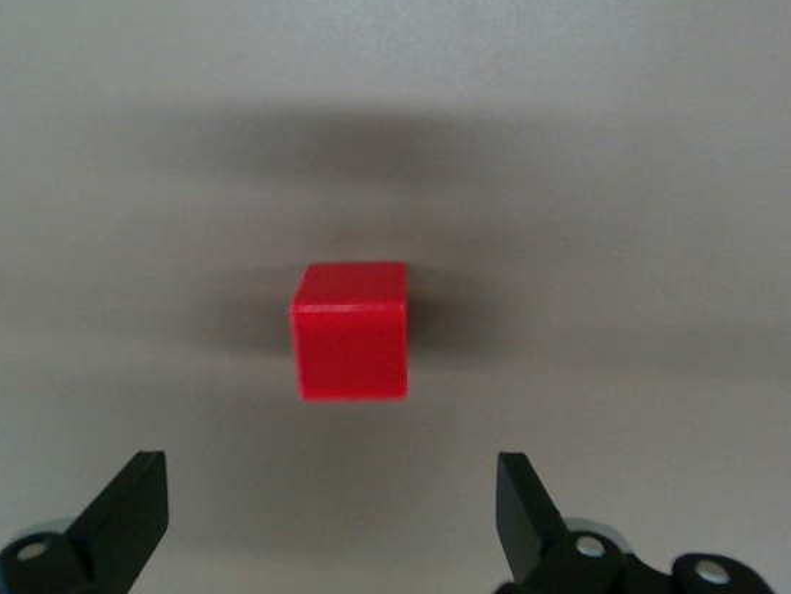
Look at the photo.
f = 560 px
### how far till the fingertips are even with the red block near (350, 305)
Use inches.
2.9

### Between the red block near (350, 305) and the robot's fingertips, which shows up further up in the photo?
the red block near (350, 305)

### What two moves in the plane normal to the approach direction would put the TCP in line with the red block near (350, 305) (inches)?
right 0.1, up 1.3

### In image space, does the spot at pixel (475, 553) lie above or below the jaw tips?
below

